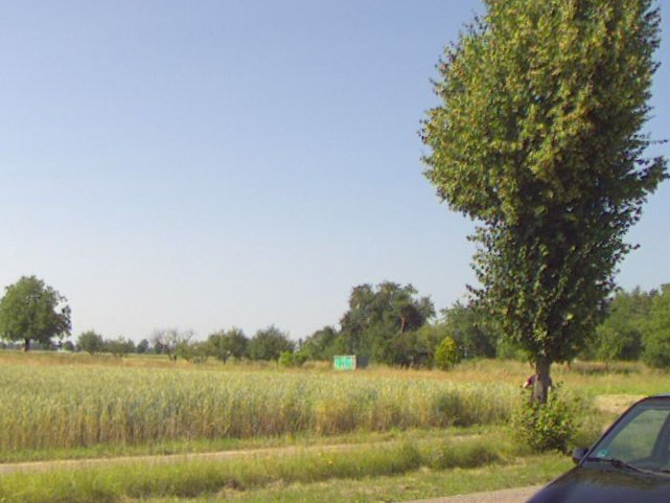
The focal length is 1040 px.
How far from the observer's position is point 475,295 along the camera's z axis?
2111 centimetres

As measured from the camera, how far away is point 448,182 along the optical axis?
69.8 ft

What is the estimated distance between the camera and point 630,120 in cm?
1992

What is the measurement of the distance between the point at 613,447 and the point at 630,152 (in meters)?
13.5

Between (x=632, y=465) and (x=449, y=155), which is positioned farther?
(x=449, y=155)

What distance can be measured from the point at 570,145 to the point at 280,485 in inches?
334

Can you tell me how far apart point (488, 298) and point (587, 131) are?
339 cm

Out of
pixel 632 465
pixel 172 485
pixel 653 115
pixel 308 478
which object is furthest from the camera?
pixel 653 115

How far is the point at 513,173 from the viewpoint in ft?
65.4

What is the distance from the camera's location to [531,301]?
20.1m

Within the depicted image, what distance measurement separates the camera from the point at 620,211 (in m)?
20.9

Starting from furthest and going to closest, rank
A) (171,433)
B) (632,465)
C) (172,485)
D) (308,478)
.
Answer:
(171,433) → (308,478) → (172,485) → (632,465)

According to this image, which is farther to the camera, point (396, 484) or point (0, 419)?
point (0, 419)

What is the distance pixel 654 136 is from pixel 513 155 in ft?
7.68

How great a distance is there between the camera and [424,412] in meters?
27.1

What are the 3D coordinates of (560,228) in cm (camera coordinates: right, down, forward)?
(396, -33, 2009)

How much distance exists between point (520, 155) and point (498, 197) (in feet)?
2.74

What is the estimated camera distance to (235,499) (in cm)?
1186

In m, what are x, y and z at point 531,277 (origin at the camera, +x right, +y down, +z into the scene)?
(3.55, 0.53, 20.49)

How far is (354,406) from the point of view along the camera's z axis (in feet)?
81.1

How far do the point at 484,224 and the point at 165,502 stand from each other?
9.99m

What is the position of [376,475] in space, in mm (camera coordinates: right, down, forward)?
(627, 3380, 16414)

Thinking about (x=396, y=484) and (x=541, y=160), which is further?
(x=541, y=160)
